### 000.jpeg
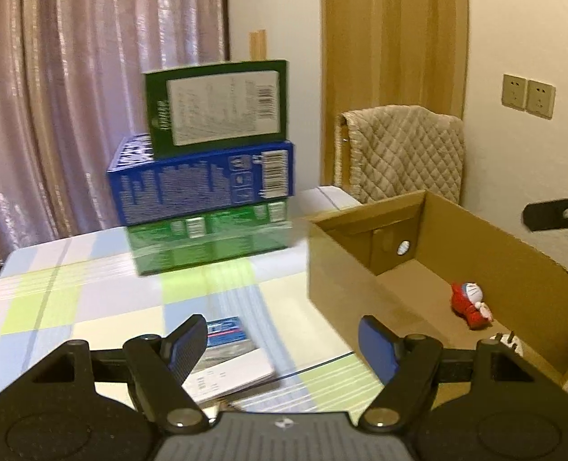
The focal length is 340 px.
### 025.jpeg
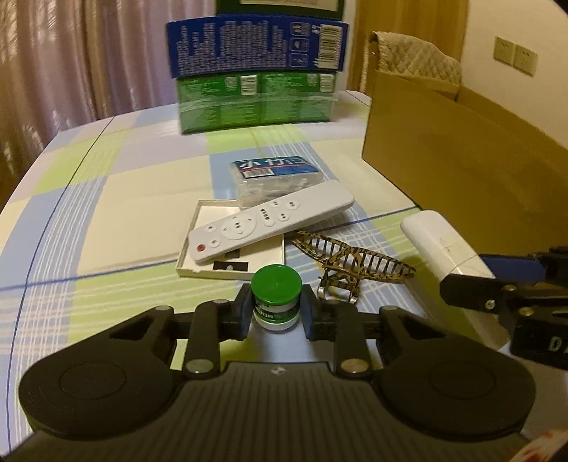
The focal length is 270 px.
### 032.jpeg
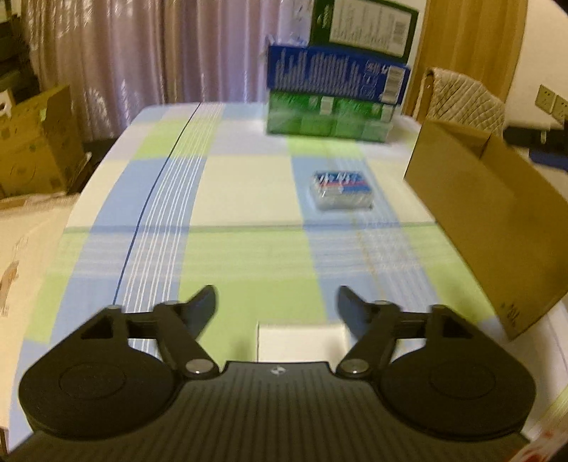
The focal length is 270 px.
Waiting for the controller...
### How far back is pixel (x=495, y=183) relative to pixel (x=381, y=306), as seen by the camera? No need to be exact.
about 139 millimeters

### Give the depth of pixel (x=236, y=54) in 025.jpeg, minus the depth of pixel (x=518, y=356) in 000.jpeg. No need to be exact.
250 millimeters

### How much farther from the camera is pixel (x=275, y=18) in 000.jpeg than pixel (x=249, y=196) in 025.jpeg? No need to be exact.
588 millimeters

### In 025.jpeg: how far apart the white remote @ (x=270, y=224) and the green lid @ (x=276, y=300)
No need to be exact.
about 87 millimeters

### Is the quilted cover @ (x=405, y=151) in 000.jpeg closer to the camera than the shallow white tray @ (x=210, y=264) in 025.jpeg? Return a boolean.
false

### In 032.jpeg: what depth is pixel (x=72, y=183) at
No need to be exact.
about 861 millimeters

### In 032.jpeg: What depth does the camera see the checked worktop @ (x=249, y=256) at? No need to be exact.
about 295 millimeters

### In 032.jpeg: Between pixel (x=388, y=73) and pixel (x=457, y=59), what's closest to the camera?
pixel (x=388, y=73)

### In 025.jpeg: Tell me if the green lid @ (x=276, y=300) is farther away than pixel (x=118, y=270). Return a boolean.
false

